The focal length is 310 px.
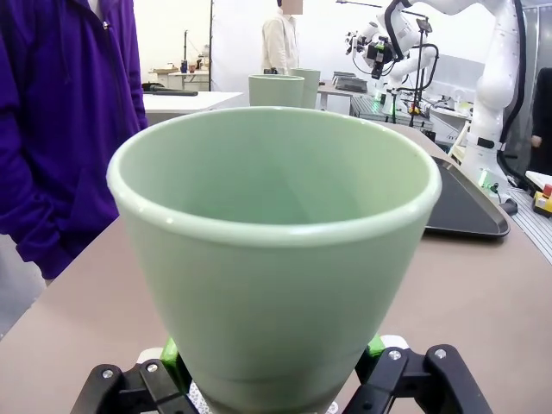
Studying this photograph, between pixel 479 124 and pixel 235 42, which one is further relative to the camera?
pixel 235 42

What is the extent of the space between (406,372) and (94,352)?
0.654ft

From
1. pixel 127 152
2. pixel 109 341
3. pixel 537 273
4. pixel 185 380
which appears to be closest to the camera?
pixel 127 152

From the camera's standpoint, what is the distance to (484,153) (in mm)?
792

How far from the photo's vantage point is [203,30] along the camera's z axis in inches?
131.04

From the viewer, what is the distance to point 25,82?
375 mm

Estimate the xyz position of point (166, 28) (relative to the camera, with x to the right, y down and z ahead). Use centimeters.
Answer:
(-135.4, -238.2, 337.3)

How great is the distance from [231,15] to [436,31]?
2.187 metres

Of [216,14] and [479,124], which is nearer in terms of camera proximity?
[479,124]

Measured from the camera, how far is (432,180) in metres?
0.064

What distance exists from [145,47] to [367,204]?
4423mm

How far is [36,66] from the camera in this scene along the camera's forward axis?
1.227ft

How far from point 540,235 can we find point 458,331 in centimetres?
76.6

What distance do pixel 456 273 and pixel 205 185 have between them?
29.1cm

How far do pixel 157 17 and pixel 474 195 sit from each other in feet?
13.811

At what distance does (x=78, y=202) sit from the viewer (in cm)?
48.7

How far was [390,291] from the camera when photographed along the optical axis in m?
0.068

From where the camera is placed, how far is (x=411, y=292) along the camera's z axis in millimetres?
261

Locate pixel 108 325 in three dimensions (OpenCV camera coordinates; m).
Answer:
(-0.124, 0.085, 0.205)

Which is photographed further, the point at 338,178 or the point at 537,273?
the point at 537,273

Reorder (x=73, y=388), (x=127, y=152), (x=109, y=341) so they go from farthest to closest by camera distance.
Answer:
(x=109, y=341) → (x=73, y=388) → (x=127, y=152)

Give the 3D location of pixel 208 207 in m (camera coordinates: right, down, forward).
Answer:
(-0.023, -0.002, 0.111)

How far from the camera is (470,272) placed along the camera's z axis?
28.7cm
